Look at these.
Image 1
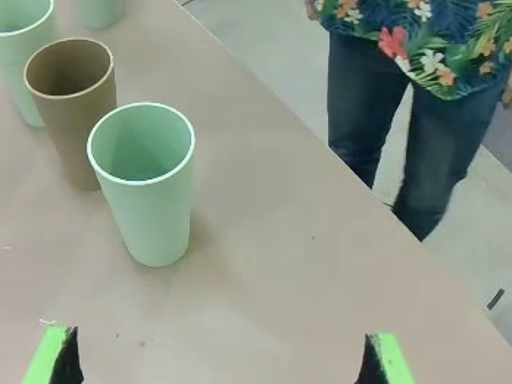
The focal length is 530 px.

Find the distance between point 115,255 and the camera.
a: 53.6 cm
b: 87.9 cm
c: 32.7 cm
a
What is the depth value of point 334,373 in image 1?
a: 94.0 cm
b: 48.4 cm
b
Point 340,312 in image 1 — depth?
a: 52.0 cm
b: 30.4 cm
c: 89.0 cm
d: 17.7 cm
a
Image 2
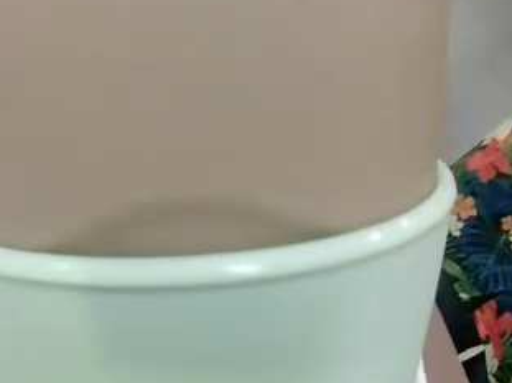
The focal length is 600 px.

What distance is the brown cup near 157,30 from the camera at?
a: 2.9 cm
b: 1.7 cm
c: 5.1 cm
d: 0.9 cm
c
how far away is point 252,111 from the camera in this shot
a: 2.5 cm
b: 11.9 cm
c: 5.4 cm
c
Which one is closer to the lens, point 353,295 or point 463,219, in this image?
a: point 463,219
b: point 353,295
b
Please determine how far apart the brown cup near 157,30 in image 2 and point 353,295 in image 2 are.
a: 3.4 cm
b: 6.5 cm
a
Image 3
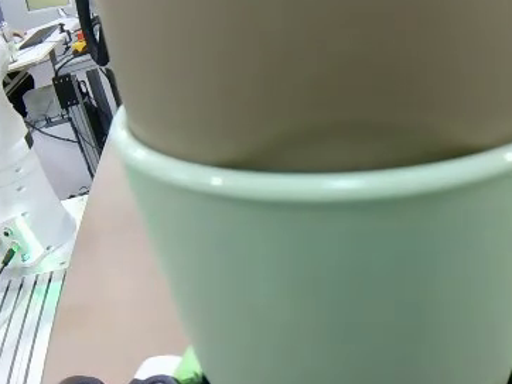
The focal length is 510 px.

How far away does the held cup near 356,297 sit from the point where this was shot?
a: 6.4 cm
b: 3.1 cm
a
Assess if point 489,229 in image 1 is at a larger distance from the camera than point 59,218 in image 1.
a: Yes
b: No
a
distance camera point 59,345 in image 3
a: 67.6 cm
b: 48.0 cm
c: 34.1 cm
b
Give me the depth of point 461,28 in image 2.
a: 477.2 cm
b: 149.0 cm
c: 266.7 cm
c
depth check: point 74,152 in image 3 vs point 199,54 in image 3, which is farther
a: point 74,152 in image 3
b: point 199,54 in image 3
a
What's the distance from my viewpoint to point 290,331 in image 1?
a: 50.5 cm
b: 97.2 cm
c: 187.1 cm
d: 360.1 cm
a
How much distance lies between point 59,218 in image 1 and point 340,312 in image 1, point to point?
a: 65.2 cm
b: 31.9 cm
b
